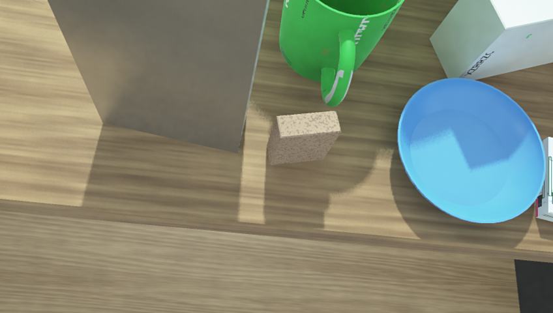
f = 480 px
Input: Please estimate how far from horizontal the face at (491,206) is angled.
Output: 40 degrees
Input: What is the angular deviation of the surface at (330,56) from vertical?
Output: 2 degrees
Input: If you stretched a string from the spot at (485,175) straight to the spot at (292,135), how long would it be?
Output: 16.7 cm
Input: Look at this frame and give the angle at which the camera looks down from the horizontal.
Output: 68 degrees
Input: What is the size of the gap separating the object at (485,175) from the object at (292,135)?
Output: 5.1 cm
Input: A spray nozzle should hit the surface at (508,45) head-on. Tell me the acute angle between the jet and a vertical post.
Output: 90 degrees
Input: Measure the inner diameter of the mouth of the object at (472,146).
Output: 11.2 cm
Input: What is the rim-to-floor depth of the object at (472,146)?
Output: 1.9 cm
